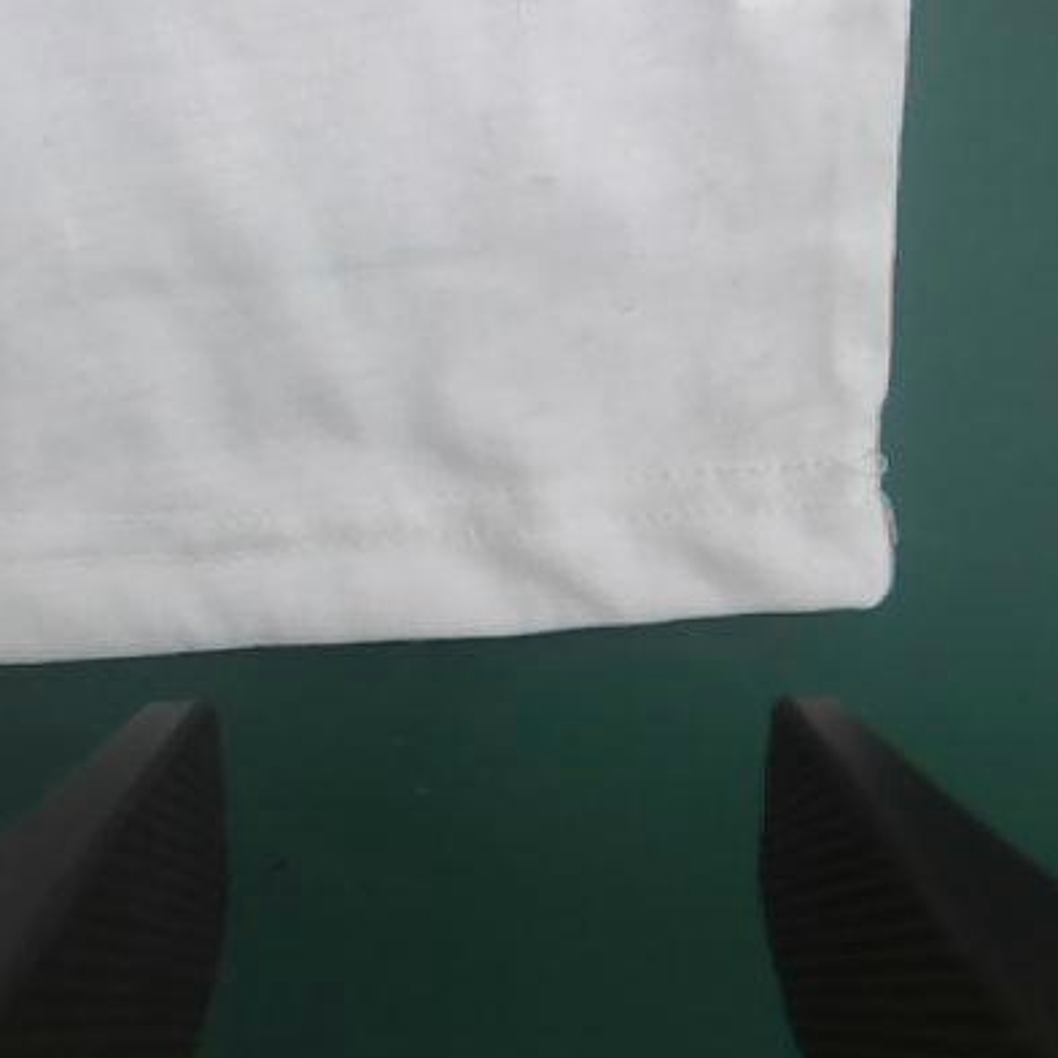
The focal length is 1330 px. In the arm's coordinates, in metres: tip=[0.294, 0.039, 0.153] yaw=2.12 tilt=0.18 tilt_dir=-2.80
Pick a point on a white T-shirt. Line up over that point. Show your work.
White T-shirt: pixel (146, 254)
Going straight down, the gripper lands at: (459, 566)
Offset right in the image ≈ -0.046 m
Offset up in the image ≈ 0.046 m
Image right, in the arm's axes = (cos(yaw), sin(yaw)) = (cos(2.12), sin(2.12)) = (-0.522, 0.853)
Image up, in the arm's axes = (-sin(yaw), cos(yaw)) = (-0.853, -0.522)
Move = offset right × image right + offset up × image up = -0.046 × (-0.522, 0.853) + 0.046 × (-0.853, -0.522) = (-0.015, -0.063) m
Goal = tip + move = (0.294, 0.039) + (-0.015, -0.063) = (0.279, -0.024) m
Distance to move = √((-0.015)² + (-0.063)²) = 0.065 m
Lined up before moving (within 0.02 m)? 0.065 ≥ 0.02, so no
